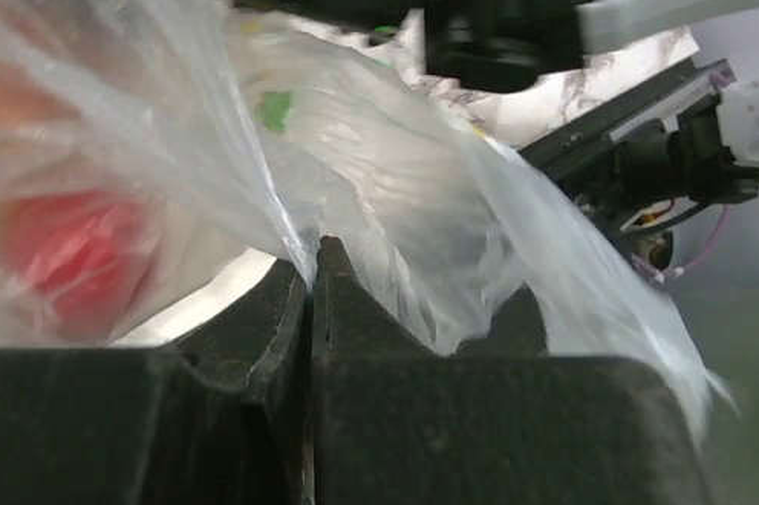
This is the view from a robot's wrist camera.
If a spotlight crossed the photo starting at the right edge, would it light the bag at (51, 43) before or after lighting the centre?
after
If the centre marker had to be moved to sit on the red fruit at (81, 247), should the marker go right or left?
left
